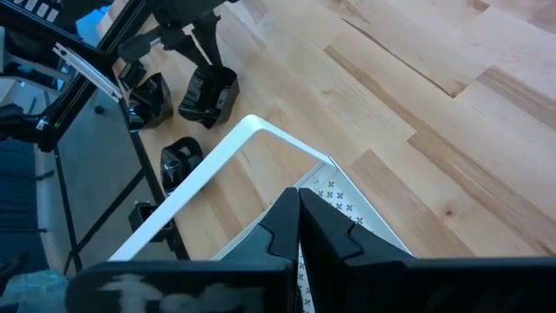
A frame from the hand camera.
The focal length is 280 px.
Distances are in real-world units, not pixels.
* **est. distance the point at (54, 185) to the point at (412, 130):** 120.9 inches
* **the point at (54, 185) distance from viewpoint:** 98.0 inches
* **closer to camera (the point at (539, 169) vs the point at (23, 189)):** the point at (539, 169)
